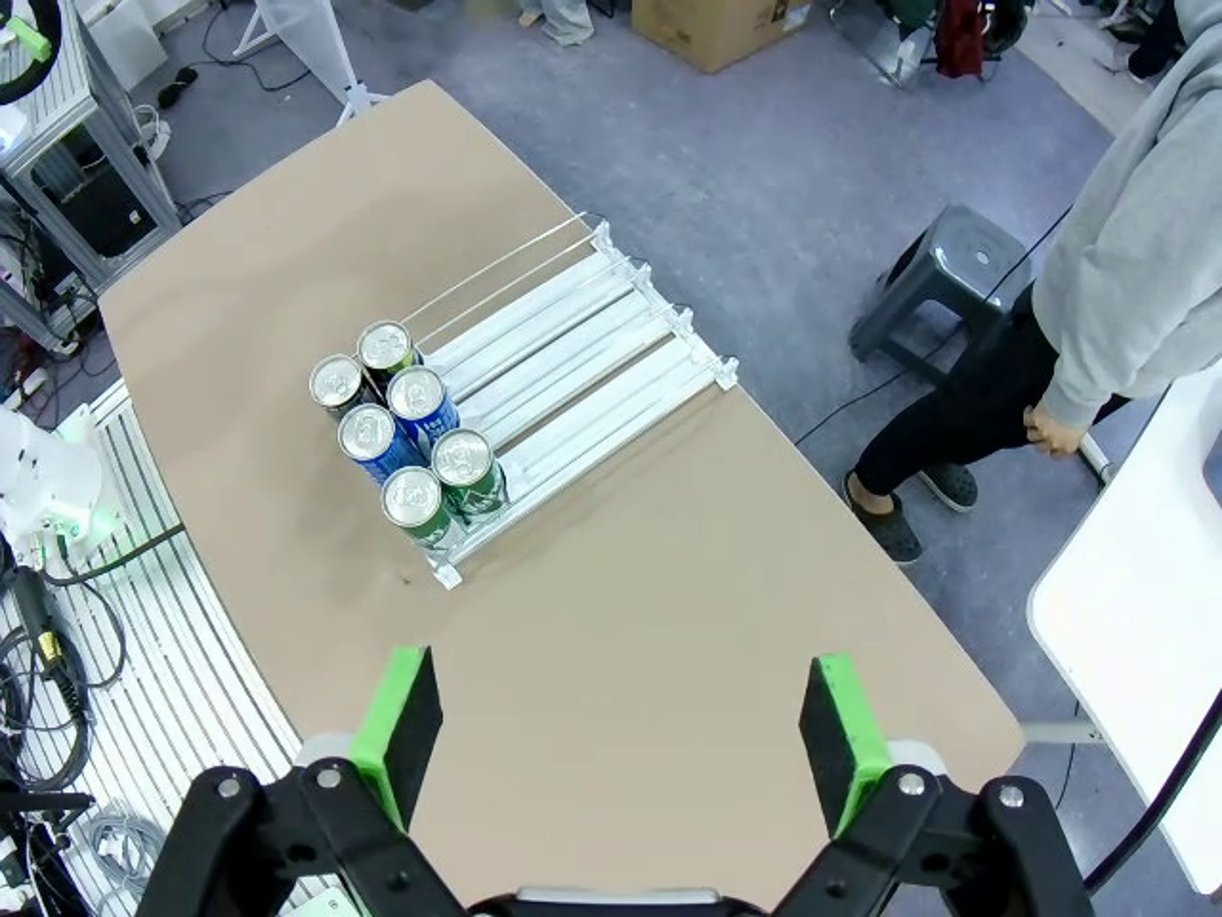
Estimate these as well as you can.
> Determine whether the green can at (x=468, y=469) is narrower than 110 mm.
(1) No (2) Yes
2
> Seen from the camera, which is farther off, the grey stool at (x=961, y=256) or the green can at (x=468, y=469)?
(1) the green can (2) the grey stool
2
